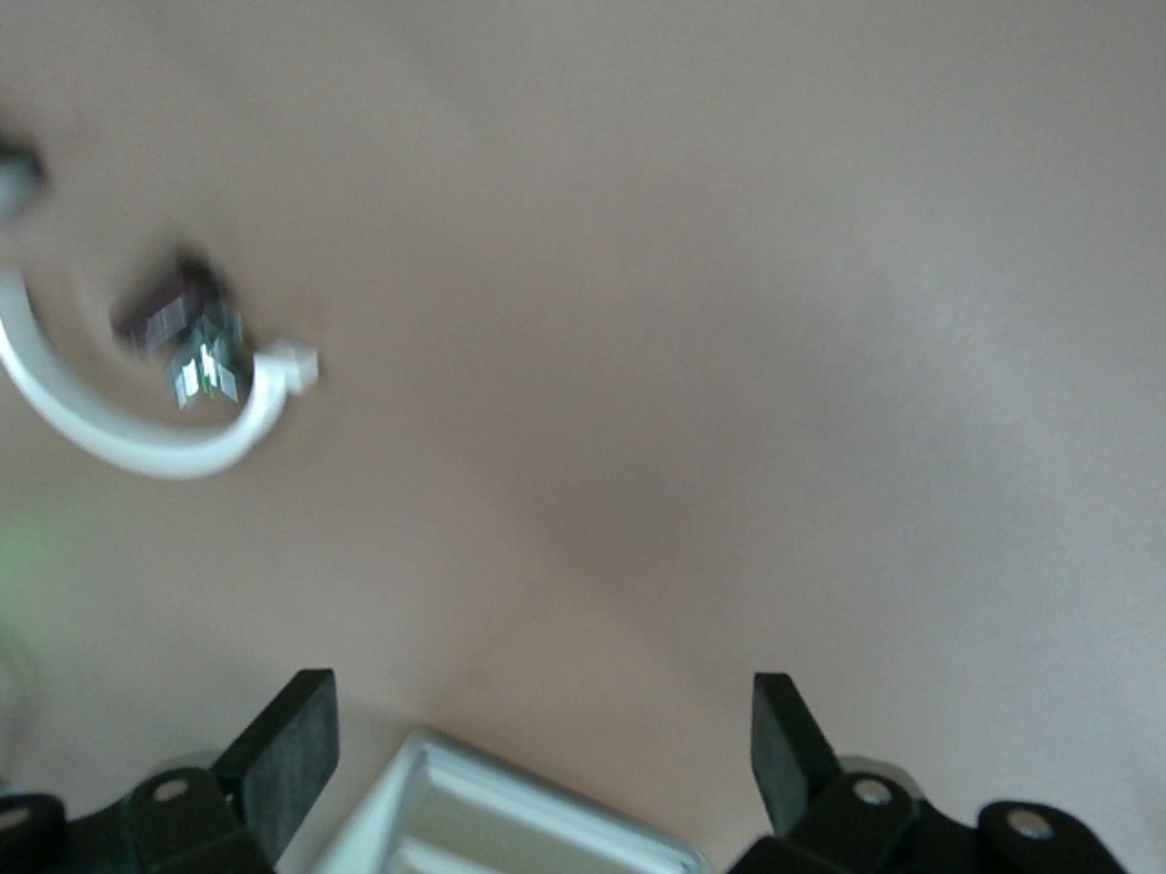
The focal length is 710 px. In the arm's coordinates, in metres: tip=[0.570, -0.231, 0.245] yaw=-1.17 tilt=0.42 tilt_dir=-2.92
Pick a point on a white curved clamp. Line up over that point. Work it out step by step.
White curved clamp: at (148, 447)
Where the gripper would land: (604, 336)
Offset right in the picture ≈ -0.280 m
Offset up in the picture ≈ -0.070 m
Picture right, in the arm's axes = (cos(yaw), sin(yaw)) = (cos(-1.17), sin(-1.17)) = (0.390, -0.921)
Picture up, in the arm's axes = (-sin(yaw), cos(yaw)) = (0.921, 0.390)
Move = offset right × picture right + offset up × picture up = -0.280 × (0.390, -0.921) + (-0.070) × (0.921, 0.390) = (-0.174, 0.231) m
New position = tip + move = (0.570, -0.231) + (-0.174, 0.231) = (0.396, 0.000) m
Distance to move = √((-0.174)² + 0.231²) = 0.289 m
Lined up before the move (within 0.02 m)? 0.289 ≥ 0.02, so no
